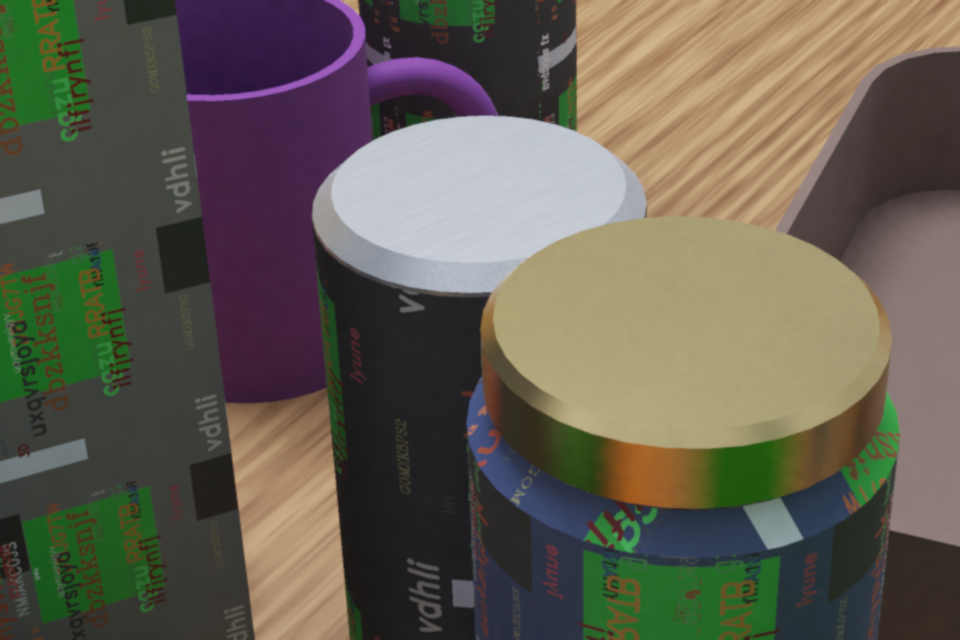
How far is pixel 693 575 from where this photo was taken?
28.8cm

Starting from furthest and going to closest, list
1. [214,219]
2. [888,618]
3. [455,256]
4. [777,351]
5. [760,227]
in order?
[214,219], [888,618], [455,256], [760,227], [777,351]

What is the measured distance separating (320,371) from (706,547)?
26.0 cm

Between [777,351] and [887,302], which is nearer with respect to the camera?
[777,351]

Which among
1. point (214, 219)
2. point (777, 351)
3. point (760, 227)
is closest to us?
point (777, 351)

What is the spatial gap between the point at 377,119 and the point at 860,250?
0.15 m

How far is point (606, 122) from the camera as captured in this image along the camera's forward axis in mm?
663

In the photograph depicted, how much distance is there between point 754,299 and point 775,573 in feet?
0.14

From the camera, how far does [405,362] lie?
0.37 m

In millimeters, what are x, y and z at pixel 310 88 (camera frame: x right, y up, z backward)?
(-43, 58, -489)

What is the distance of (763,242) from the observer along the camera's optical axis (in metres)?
0.32

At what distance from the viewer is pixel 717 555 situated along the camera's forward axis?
0.940 feet

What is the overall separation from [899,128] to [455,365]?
0.27m

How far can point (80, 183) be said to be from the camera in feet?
1.04

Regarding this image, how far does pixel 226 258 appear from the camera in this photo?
50.7 cm

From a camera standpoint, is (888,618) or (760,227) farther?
(888,618)

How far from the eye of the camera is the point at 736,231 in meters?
0.32

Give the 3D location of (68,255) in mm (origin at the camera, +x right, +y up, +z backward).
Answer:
(-68, 11, -324)

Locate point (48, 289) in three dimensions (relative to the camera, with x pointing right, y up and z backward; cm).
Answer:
(-7.2, 0.5, -32.5)

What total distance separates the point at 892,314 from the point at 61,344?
0.29 metres

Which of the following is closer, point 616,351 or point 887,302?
point 616,351

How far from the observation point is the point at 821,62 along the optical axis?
2.284ft

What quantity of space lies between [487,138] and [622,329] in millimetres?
108
